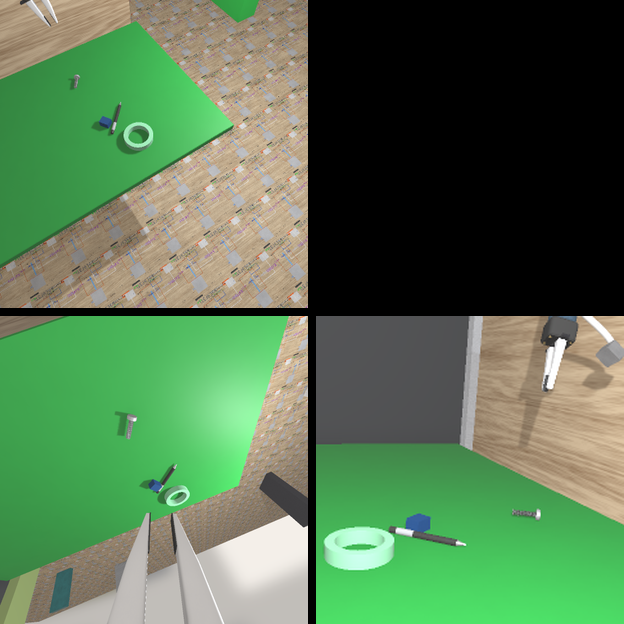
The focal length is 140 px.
Need depth of the marker @ column 167, row 477 from the camera. Round it. 50 centimeters
camera to the block @ column 154, row 485 longer than camera to the spot at pixel column 243, row 456? Answer yes or no. No
By how much does the camera's distance to the spot at pixel column 220, row 413 exceed its distance to the bolt @ column 130, row 424? Round it. 7 centimeters
Depth to the spot at pixel column 29, row 349, please. Round it. 22 centimeters
